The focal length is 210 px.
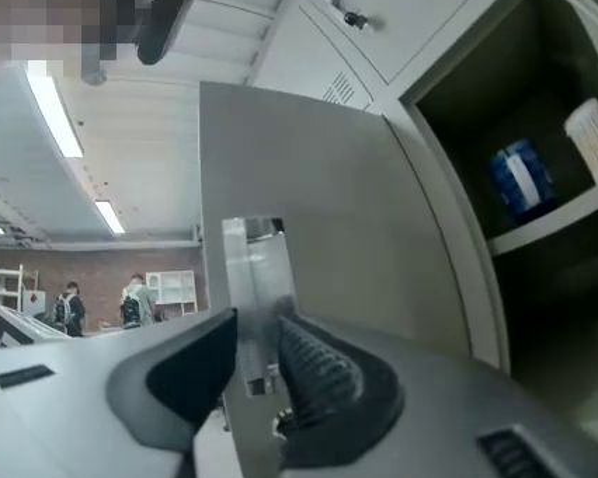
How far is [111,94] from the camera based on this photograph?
3.598ft

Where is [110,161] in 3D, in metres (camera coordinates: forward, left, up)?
(1.800, 2.252, 0.873)

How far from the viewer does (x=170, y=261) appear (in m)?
4.09

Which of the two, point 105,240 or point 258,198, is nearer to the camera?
point 258,198

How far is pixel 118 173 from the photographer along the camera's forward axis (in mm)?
2029

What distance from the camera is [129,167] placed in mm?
2011

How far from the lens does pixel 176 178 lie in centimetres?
256.2

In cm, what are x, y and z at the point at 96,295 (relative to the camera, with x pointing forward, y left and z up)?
(310.9, 399.8, -134.1)

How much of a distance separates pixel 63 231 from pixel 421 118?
551.7 cm

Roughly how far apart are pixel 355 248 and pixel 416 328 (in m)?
0.10

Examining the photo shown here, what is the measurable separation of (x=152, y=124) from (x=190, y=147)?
558 mm

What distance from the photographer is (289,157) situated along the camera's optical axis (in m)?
0.15

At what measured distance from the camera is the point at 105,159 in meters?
1.73

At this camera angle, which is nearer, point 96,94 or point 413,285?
point 413,285

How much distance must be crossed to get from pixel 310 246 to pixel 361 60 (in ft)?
1.09

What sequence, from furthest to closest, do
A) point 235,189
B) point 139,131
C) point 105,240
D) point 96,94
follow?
point 105,240 → point 139,131 → point 96,94 → point 235,189

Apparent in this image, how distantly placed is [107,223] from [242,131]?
3.79 m

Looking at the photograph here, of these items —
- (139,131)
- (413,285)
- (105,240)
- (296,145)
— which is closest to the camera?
(296,145)

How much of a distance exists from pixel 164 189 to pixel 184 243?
1.82 meters

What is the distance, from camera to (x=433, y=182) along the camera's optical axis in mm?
234

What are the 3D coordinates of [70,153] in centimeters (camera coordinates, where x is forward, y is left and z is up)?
(109.3, 198.2, 68.9)

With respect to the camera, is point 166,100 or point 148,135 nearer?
point 166,100

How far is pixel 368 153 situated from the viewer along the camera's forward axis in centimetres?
21.5
